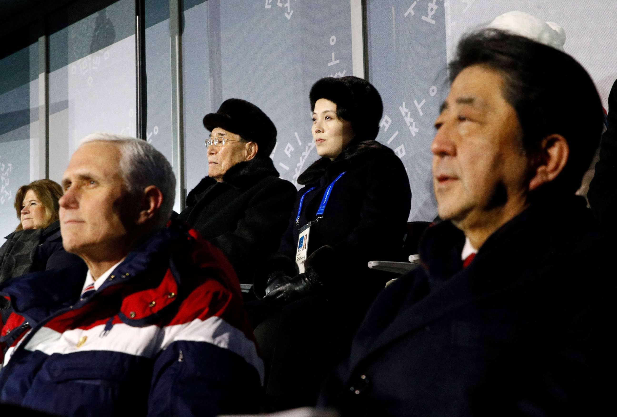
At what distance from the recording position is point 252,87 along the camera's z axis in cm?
604

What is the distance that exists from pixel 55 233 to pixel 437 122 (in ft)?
12.5

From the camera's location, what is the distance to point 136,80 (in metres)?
7.13

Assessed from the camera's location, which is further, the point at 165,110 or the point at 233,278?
the point at 165,110

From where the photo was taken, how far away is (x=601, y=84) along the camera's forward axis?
3623 mm

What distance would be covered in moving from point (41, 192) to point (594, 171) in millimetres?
4063

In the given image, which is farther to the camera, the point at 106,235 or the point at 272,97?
the point at 272,97

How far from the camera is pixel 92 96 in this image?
768cm

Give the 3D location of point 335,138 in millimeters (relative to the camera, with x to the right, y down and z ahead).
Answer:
(134, -345, 3537)

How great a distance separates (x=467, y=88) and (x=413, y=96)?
3206 millimetres

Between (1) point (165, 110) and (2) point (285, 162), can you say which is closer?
(2) point (285, 162)

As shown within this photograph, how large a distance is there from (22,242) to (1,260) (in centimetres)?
30

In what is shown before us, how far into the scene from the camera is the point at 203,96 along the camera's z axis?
258 inches

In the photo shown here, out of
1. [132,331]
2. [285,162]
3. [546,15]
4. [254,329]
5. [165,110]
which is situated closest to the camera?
[132,331]

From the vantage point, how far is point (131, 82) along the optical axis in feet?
23.7

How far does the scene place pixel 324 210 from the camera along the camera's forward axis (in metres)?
3.23

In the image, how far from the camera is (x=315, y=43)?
17.6ft

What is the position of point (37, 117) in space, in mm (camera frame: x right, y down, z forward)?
(-3167, -1060, 8438)

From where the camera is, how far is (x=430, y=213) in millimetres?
4426

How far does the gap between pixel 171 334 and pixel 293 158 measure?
12.3 feet

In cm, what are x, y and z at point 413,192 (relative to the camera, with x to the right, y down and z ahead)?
(67, -10, 461)

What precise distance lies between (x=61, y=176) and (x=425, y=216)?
5147 millimetres

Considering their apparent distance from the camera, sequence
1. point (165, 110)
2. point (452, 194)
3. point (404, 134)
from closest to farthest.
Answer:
point (452, 194)
point (404, 134)
point (165, 110)
